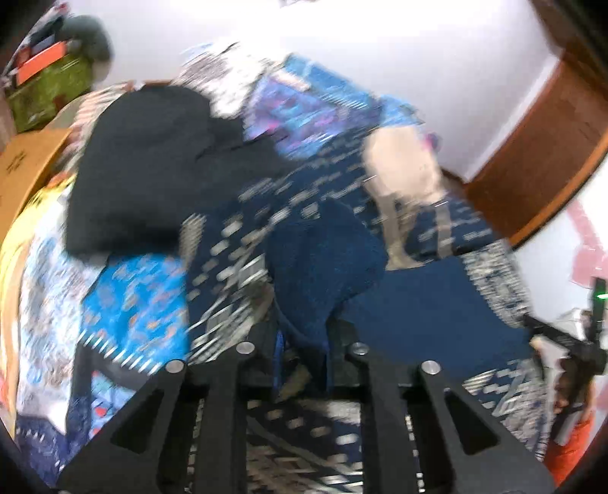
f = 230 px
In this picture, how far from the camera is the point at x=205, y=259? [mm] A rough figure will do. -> 196 millimetres
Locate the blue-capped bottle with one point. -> not visible
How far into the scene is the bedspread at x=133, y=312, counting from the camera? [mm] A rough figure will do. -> 191 millimetres
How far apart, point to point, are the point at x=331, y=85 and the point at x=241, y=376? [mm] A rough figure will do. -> 594 millimetres
